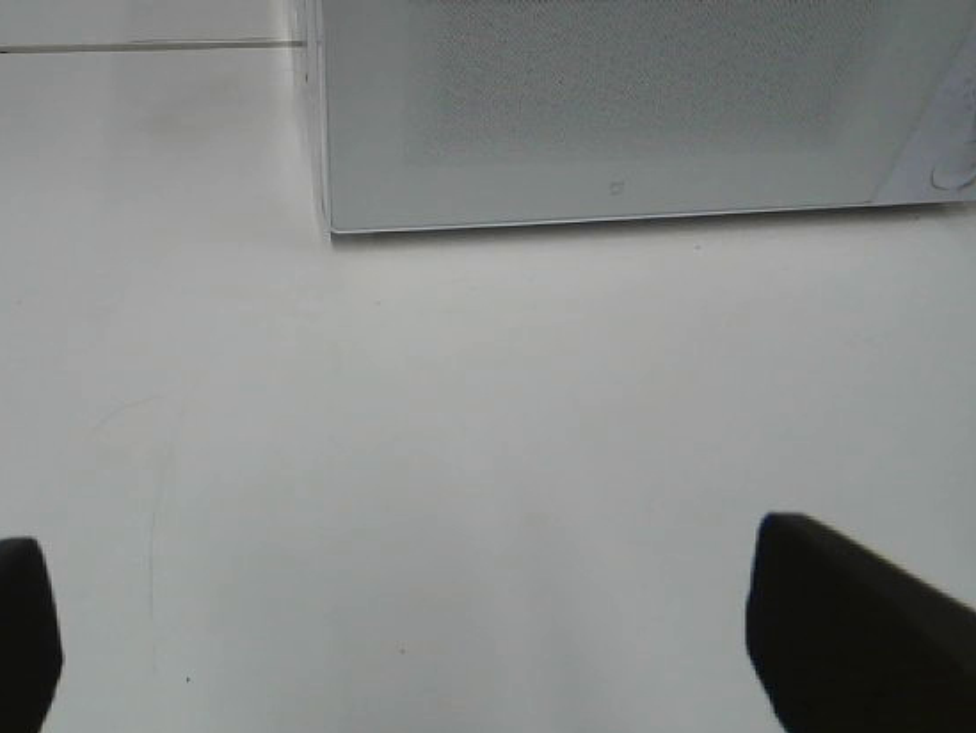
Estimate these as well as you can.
How far does the microwave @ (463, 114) sit from the gripper fingertips?
Answer: Looks like 413 mm.
